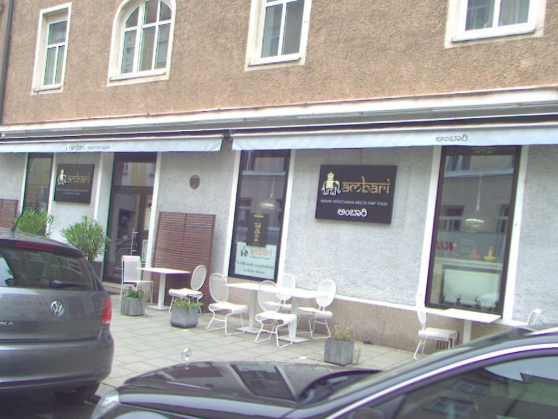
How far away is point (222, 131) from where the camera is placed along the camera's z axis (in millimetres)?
10750

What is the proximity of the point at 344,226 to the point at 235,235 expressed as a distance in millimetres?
2223

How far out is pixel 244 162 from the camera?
34.3ft

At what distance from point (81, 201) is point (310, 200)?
6.22 m

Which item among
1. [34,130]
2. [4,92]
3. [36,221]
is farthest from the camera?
[4,92]

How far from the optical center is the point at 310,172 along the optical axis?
31.5 feet

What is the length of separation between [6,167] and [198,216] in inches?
281

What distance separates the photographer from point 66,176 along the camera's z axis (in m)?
13.2

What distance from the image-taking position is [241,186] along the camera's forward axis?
34.0 feet

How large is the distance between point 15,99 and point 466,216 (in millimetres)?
12284

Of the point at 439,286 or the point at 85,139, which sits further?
the point at 85,139

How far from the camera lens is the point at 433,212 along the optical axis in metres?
8.43

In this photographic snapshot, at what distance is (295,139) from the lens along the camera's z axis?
947 cm

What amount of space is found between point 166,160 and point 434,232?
234 inches

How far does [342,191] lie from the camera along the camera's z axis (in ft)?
30.4

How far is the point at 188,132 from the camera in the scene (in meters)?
11.1

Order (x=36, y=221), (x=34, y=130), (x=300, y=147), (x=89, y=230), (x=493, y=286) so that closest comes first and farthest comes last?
(x=493, y=286)
(x=300, y=147)
(x=89, y=230)
(x=36, y=221)
(x=34, y=130)

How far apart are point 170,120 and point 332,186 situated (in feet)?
13.3

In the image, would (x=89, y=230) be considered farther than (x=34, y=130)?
No

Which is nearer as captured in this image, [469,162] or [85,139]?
[469,162]

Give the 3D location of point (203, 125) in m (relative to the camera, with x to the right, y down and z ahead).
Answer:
(-1.57, -1.63, 11.05)

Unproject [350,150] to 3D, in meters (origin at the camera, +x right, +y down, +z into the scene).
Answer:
(1.20, -0.94, 9.24)

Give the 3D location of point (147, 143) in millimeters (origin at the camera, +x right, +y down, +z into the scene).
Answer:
(-2807, -1343, 11408)
